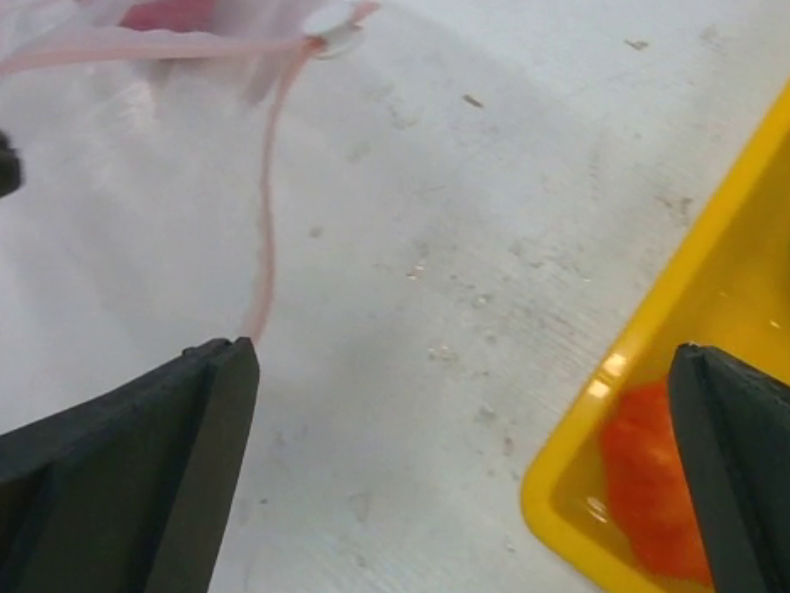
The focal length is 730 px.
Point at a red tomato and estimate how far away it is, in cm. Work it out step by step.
Location: (645, 486)
Edge pixels: (623, 394), (668, 577)
Size in pixels = √((668 - 623)² + (577 - 394)²) = 188 px
Actual size ≈ 6.7 cm
Depth = focal length × actual size / size in pixels = 730 × 6.7 / 188 = 26.0 cm
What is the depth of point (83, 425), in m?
0.094
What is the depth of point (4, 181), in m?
0.196
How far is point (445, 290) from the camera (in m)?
0.368
